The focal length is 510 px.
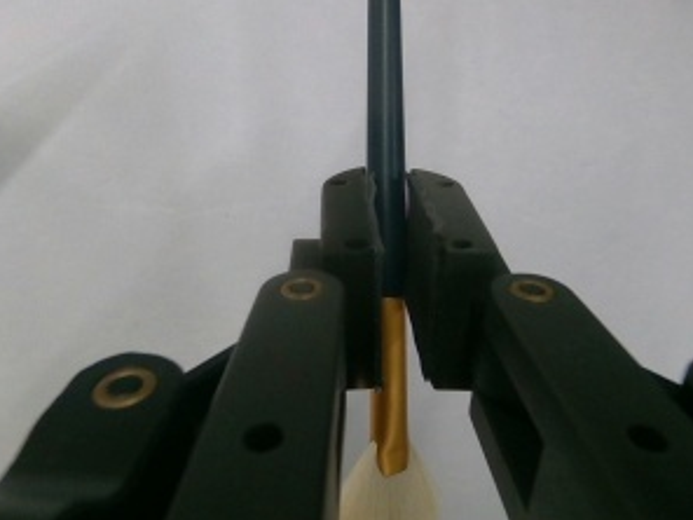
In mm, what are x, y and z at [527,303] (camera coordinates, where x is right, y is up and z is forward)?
(27, -7, 76)

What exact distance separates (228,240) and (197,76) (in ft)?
0.209

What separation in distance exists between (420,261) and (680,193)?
15.4 centimetres

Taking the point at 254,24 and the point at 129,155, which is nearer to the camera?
the point at 129,155

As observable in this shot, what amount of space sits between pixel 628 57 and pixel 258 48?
15.4cm

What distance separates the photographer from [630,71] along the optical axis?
21.0 cm

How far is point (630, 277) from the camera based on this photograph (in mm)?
180

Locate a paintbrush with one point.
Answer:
(385, 87)

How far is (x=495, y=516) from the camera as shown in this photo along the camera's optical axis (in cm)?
15.0

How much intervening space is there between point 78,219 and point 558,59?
190mm

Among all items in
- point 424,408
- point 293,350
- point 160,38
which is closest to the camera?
point 293,350

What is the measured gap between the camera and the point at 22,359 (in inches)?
5.82

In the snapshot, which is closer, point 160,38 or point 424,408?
point 424,408

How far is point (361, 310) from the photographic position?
87mm

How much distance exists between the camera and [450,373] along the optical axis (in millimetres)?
90

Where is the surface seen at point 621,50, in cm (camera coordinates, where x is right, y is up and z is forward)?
(11.7, 8.9, 21.2)

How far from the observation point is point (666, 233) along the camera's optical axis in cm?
18.8

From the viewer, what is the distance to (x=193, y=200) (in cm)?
16.9
